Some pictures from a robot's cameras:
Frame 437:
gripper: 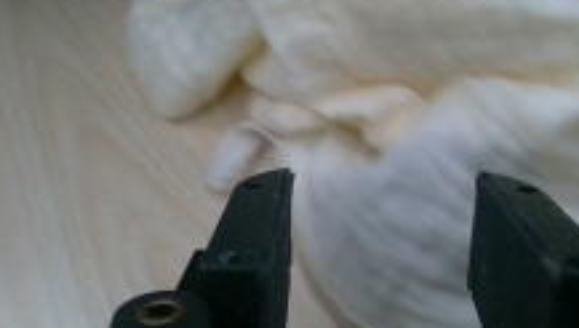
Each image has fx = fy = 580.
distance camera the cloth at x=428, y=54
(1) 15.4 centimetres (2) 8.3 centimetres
(1)
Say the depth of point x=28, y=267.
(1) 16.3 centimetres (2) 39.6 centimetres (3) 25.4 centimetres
(1)
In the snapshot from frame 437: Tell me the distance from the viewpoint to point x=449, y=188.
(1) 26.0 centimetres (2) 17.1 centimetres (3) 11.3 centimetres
(3)
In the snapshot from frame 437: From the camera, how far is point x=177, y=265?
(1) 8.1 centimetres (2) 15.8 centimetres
(2)
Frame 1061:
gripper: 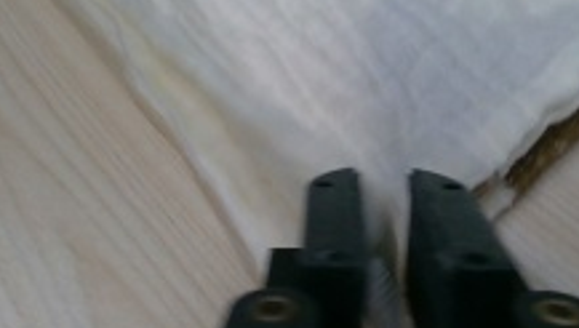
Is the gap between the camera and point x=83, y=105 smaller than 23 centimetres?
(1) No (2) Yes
(2)
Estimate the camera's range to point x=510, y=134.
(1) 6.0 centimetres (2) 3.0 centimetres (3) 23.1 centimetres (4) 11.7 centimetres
(4)
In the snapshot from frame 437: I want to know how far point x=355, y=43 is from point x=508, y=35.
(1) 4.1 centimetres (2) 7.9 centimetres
(1)
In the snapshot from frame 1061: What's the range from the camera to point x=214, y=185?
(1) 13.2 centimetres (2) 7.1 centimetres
(1)
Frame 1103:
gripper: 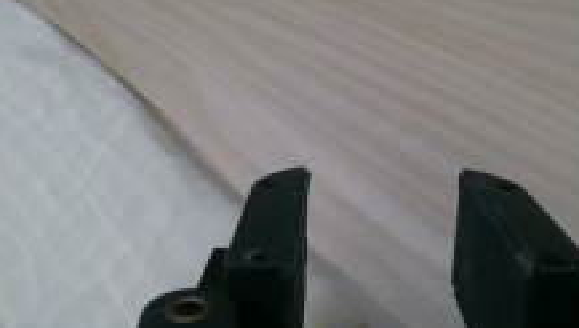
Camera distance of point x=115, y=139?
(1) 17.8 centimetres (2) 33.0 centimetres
(1)
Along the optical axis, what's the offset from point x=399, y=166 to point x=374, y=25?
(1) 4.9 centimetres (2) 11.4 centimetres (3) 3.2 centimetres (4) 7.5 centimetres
(3)
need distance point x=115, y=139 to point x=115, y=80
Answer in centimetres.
2.5 centimetres
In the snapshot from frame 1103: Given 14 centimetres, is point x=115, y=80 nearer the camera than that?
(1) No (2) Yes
(1)
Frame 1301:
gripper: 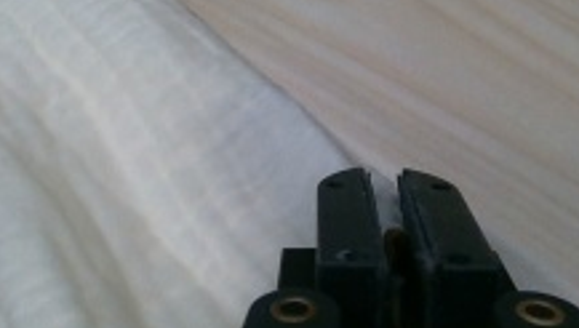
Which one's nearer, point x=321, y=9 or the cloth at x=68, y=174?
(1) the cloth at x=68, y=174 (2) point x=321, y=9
(1)
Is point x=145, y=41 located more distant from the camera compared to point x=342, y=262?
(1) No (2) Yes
(2)
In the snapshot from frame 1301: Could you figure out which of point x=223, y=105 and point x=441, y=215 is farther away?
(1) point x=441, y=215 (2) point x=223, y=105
(2)
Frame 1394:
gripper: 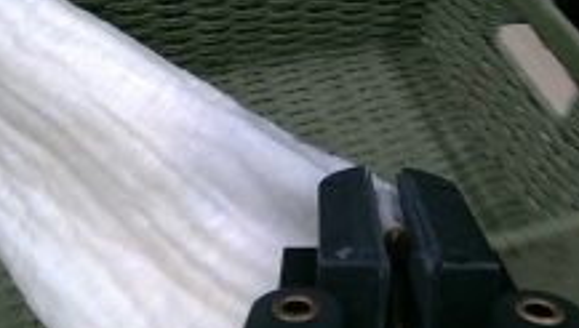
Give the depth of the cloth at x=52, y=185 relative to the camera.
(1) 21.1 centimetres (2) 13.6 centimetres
(2)
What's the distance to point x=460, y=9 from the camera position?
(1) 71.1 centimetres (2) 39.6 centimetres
(2)
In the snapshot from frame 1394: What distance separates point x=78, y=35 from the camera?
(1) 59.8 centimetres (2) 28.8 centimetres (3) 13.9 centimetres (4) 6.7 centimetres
(3)
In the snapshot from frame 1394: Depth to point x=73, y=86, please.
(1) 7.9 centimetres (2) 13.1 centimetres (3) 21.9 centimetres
(2)
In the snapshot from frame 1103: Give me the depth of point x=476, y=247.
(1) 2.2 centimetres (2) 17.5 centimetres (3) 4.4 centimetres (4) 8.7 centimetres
(4)
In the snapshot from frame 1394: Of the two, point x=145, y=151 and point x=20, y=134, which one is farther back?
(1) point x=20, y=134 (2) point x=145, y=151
(1)
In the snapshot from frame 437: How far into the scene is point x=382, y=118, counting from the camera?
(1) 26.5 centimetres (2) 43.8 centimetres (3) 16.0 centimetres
(3)
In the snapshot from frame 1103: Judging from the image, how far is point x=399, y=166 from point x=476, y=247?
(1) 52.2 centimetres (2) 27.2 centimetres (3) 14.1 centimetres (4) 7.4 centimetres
(4)
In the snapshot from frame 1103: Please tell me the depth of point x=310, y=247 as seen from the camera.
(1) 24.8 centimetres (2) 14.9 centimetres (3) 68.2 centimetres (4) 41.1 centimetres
(2)
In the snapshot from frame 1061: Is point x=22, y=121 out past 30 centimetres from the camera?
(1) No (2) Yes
(1)
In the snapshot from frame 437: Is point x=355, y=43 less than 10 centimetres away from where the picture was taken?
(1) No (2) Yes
(1)
